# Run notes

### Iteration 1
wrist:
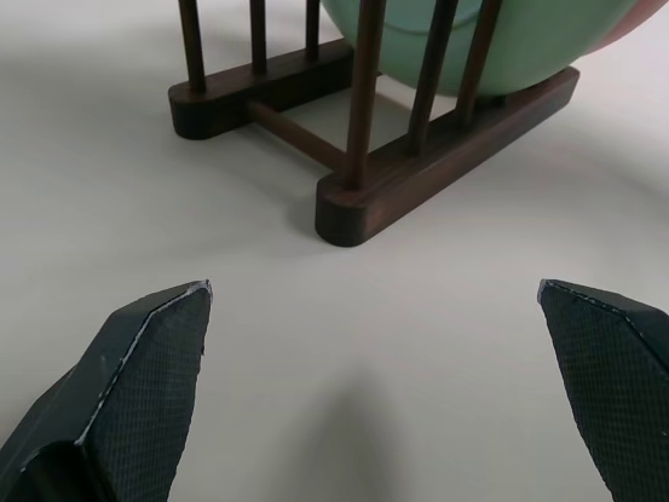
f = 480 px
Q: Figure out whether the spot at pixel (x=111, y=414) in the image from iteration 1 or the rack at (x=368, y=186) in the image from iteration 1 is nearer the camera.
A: The spot at pixel (x=111, y=414) in the image from iteration 1.
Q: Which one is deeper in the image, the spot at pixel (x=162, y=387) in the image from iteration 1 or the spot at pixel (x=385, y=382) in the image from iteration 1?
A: The spot at pixel (x=385, y=382) in the image from iteration 1.

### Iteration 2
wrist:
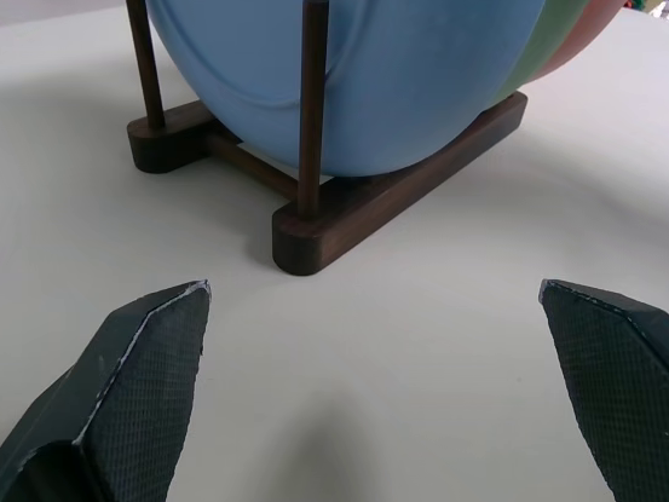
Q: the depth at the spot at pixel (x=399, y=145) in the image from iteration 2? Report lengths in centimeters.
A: 17.7 cm.
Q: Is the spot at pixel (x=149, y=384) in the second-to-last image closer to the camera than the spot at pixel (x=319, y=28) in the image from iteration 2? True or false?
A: True.
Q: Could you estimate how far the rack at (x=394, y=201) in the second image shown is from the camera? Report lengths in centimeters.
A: 22.1 cm.
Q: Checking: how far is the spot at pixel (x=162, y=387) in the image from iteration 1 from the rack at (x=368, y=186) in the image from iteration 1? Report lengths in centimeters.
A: 12.9 cm.
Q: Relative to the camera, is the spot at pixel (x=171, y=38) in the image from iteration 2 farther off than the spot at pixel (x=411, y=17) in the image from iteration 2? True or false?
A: True.
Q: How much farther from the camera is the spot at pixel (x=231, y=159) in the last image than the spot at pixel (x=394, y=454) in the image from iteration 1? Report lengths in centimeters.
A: 11.4 cm.
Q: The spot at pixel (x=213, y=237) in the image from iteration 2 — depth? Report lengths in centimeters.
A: 20.5 cm.
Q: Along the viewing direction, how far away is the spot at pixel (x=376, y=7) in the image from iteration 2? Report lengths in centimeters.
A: 13.8 cm.
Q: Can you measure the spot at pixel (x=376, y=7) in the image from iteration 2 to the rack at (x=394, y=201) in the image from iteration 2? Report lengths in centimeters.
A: 9.7 cm.
